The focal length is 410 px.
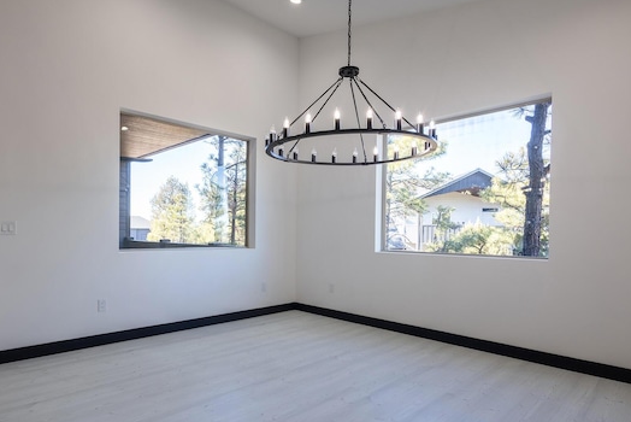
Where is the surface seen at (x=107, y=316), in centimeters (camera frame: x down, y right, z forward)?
(105, -206, 386)

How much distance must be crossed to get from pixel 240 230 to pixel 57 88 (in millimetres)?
2601

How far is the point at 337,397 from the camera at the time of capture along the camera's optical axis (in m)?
2.85

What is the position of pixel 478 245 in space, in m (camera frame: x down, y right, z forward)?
(0.37, 1.72, 4.44)

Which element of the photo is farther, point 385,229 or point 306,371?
point 385,229

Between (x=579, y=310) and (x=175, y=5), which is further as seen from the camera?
(x=175, y=5)

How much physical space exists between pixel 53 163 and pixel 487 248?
4.32m

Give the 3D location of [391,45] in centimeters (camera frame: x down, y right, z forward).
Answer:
(-199, 91, 508)

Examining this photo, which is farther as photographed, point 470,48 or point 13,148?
point 470,48

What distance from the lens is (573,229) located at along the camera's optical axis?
12.4 feet

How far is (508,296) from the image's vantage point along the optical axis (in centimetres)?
409

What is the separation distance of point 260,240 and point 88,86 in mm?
2673

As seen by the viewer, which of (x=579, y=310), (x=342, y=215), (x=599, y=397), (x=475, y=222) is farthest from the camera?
(x=342, y=215)

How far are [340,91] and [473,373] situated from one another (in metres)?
3.71

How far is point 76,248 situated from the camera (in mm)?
3654

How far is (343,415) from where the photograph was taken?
2.57 meters

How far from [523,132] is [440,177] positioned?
3.05ft

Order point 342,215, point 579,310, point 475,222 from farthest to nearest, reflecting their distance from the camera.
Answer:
point 342,215 > point 475,222 > point 579,310

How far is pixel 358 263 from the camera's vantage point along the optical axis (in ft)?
17.0

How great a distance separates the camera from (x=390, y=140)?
519 centimetres

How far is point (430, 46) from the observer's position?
15.7 ft

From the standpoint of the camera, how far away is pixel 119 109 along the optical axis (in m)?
4.00

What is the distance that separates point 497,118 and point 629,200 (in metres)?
1.40
